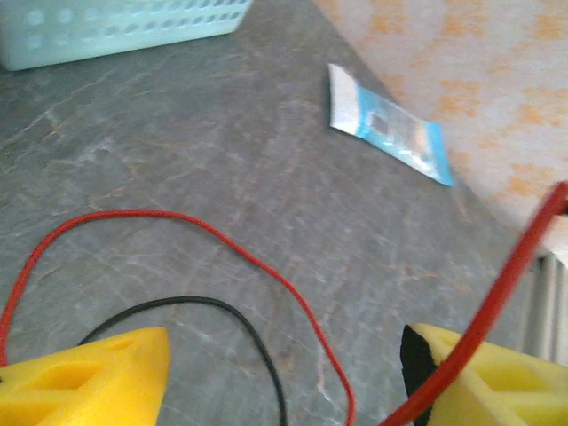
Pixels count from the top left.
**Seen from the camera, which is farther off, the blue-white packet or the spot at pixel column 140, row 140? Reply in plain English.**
The blue-white packet is more distant.

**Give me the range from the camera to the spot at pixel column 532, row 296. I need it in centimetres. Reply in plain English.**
I'd estimate 41.1 cm.

